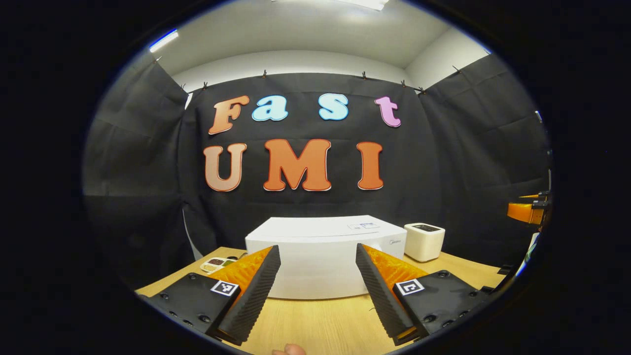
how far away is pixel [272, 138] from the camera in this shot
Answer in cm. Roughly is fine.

87 cm

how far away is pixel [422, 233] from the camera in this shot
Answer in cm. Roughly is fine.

49 cm

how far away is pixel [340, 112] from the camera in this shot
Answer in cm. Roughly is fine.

90 cm

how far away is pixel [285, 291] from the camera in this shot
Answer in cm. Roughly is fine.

32 cm

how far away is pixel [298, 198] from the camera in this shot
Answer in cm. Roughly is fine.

84 cm

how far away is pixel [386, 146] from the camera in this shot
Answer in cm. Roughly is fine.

86 cm

